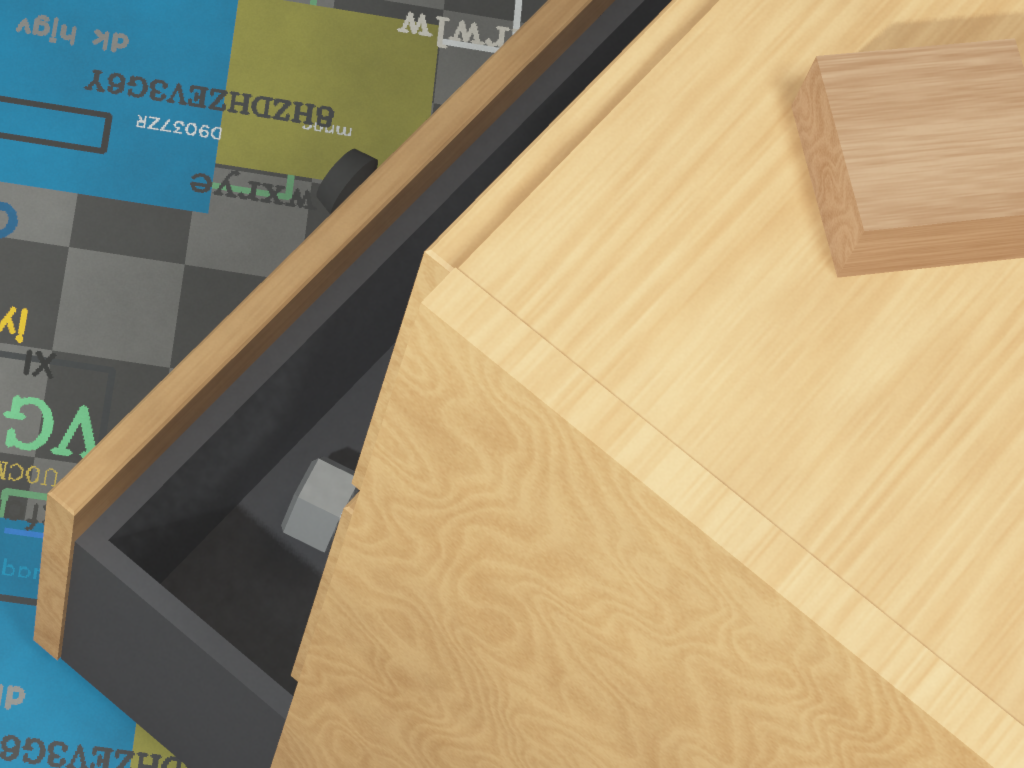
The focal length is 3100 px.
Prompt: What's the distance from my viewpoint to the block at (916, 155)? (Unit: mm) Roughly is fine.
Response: Its depth is about 727 millimetres.

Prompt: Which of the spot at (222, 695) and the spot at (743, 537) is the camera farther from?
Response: The spot at (222, 695) lies farther out.

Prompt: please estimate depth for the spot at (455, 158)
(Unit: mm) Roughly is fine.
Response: It's 1144 millimetres away.

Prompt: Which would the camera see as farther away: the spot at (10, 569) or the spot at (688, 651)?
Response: The spot at (10, 569) lies farther out.

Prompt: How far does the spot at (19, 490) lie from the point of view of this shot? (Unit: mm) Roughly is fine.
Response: Looks like 1199 millimetres.

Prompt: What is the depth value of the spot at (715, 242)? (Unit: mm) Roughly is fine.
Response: Around 736 millimetres.

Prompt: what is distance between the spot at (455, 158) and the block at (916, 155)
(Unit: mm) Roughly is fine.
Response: Looks like 434 millimetres.

